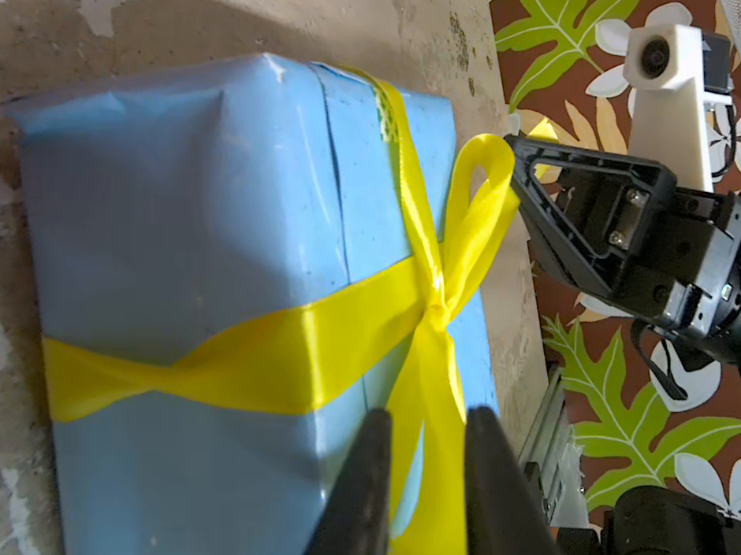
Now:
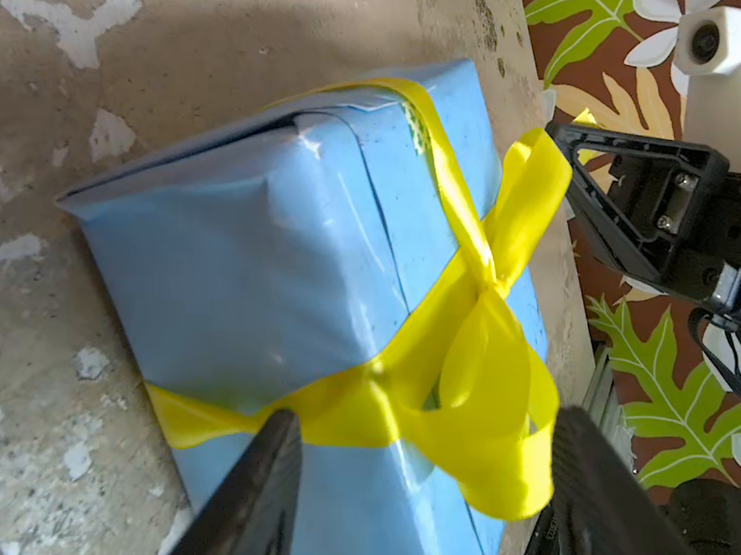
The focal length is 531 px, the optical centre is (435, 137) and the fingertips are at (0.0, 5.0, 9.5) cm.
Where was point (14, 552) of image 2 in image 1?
[13, 479]
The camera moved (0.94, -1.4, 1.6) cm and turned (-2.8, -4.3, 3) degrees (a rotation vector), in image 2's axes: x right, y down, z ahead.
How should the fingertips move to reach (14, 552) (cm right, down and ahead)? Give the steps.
Match in image 1: (13, 479)
Lens distortion: small
With the camera's turn undone = (13, 479) rotated by (2.8, 4.3, -3) degrees = (101, 446)
Parallax in y = 446 − 552 = -106 px
Pixels from centre = 446 − 137 = 309 px
Depth = (focal length × move down − pixels from centre × move ahead) / parallax = (531 × (-1.4) − 309 × 1.6) / (-106) = (-743.4 − 494.4) / (-106) = -1237.8 / (-106) = 11.7 cm
Right of the camera ≈ -9.3 cm
Down from the camera ≈ 8.6 cm
From the fingertips = (right, down, depth) − fingertips = (-9.3, 8.6, 11.7) − (0.0, 5.0, 9.5) = (-9.3, 3.6, 2.2) cm
Between the fingers? no
